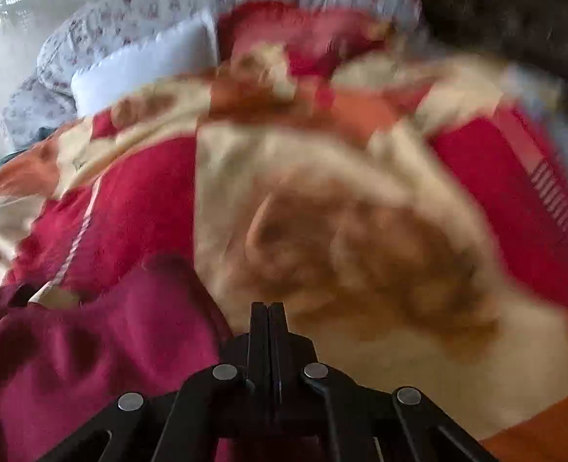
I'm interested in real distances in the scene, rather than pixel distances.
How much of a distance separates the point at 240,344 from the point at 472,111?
0.334 metres

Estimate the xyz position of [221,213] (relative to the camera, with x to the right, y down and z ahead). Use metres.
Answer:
(-0.049, -0.014, 0.236)

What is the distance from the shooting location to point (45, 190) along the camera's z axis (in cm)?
33.7

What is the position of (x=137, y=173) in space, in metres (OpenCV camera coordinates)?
(-0.139, -0.056, 0.260)

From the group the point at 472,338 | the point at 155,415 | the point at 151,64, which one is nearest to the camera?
the point at 155,415

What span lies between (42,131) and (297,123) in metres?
0.782

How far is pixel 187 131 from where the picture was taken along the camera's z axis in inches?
11.45

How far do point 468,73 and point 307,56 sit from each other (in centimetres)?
31.2

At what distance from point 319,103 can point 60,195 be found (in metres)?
0.376

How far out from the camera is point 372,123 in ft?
0.968

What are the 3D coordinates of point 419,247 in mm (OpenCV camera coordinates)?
(105, 12, 214)

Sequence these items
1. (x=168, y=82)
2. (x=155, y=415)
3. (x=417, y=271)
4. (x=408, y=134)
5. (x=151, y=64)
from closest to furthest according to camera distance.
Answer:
(x=155, y=415)
(x=417, y=271)
(x=408, y=134)
(x=168, y=82)
(x=151, y=64)

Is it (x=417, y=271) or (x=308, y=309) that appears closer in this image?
(x=308, y=309)

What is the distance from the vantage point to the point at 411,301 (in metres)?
0.183

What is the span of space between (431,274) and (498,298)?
0.058 meters

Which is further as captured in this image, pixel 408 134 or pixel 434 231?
pixel 408 134

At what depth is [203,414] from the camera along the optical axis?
60 millimetres

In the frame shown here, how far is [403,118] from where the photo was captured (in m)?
0.280

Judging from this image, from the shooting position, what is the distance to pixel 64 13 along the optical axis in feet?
2.084

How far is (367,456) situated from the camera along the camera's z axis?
0.159ft

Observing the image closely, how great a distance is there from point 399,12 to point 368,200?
0.693 metres

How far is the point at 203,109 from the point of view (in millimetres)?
318

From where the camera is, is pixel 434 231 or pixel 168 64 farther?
pixel 168 64
